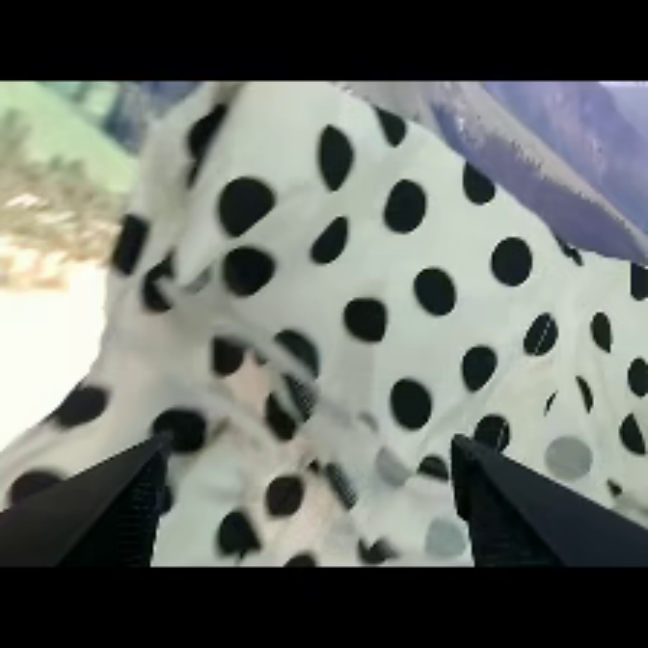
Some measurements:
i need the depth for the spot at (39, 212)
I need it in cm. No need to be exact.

31 cm

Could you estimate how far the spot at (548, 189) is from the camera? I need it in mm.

441 mm

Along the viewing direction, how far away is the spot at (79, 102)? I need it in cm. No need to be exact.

31 cm

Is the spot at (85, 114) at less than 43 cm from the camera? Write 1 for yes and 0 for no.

1

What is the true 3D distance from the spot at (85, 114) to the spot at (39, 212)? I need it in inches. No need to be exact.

2 in

